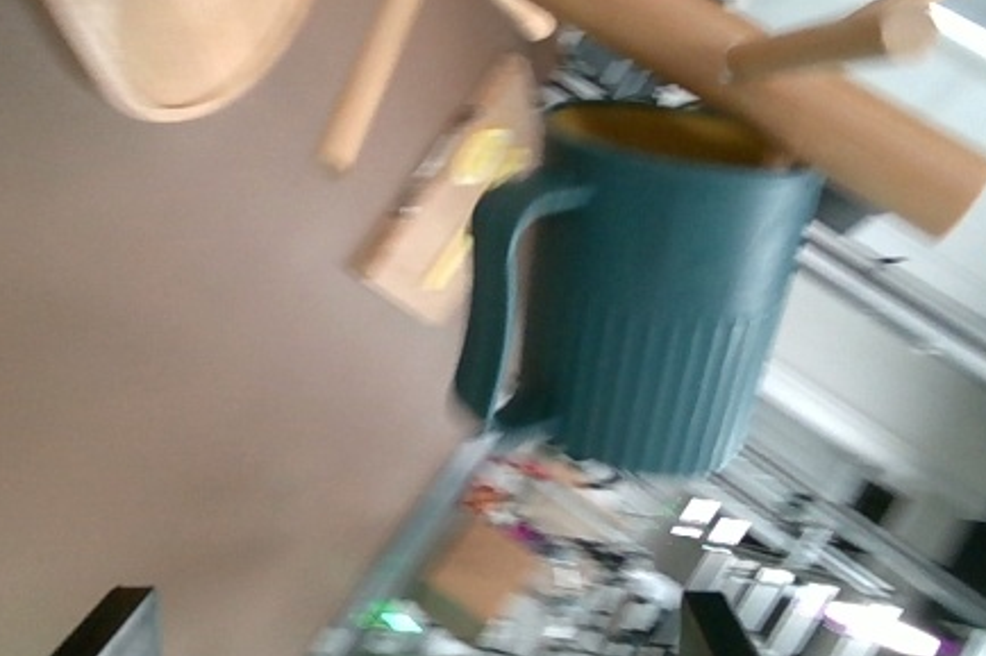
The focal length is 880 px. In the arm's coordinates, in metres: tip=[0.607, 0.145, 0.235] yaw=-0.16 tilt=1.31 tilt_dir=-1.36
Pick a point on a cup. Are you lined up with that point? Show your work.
Cup: pixel (666, 309)
Going straight down, the gripper lands: left of the image
Error right in the image ≈ 0.091 m
Error up in the image ≈ -0.038 m
Image right, in the arm's axes = (cos(yaw), sin(yaw)) = (cos(-0.16), sin(-0.16)) = (0.987, -0.159)
Image up, in the arm's axes = (-sin(yaw), cos(yaw)) = (0.159, 0.987)
Move = error right * image right + error up * image up = 0.091 * (0.987, -0.159) + (-0.038) * (0.159, 0.987) = (0.084, -0.052) m
Target = tip + move = (0.607, 0.145) + (0.084, -0.052) = (0.691, 0.093) m
Distance to move = sqrt(0.084^2 + (-0.052)^2) = 0.099 m
Lined up (within 0.02 m)? 0.099 >= 0.02, so no
